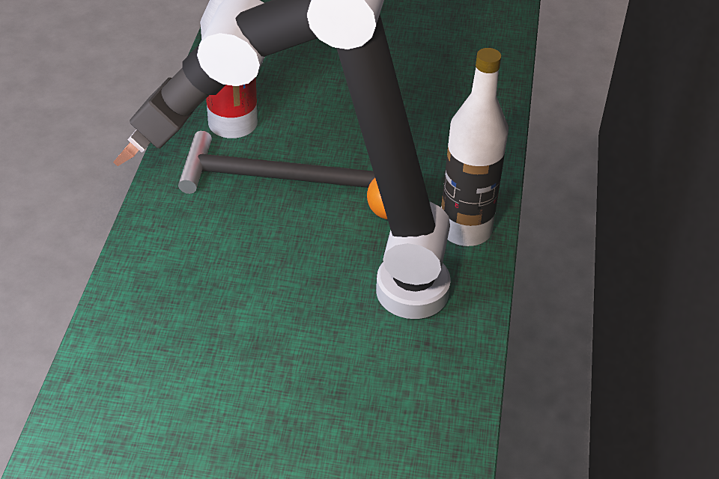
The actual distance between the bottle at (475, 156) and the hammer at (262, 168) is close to 0.3 metres.
